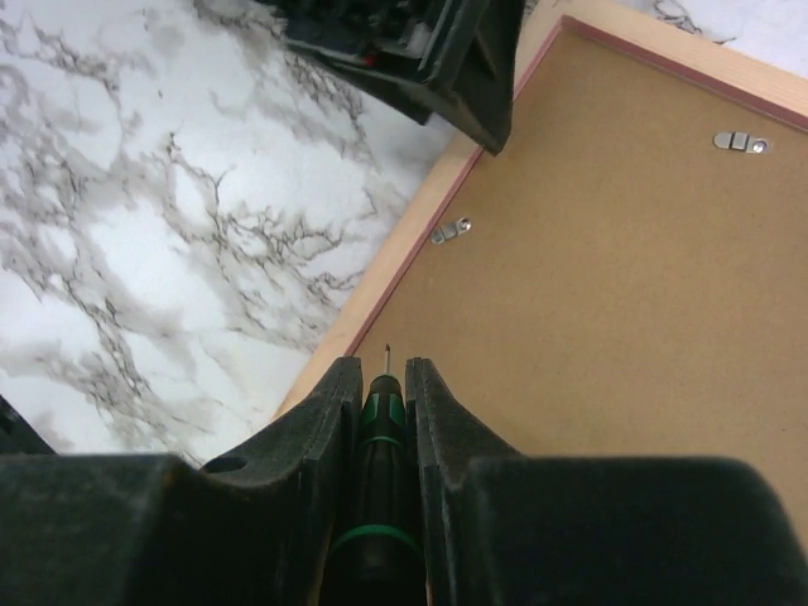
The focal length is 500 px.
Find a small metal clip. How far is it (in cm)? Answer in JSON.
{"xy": [739, 142], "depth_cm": 23.3}
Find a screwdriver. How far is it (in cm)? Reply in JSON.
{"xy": [374, 562], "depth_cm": 7.8}
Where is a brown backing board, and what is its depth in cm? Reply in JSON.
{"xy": [615, 309], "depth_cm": 24.0}
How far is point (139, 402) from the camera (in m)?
0.32
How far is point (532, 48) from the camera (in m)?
0.25
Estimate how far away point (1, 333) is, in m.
0.35
